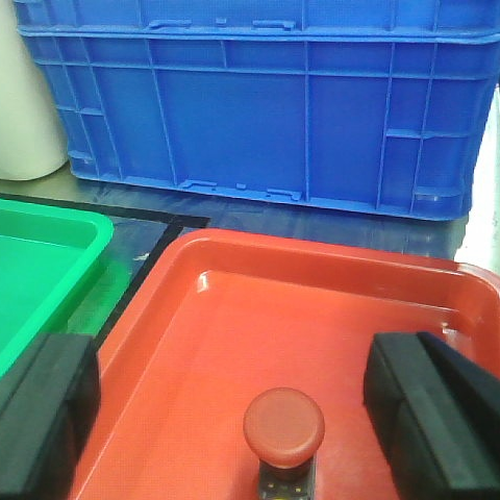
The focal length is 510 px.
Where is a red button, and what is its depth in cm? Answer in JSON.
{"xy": [283, 421], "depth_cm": 24.1}
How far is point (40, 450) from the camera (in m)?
0.077
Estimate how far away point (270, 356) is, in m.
0.362
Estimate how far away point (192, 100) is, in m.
0.466
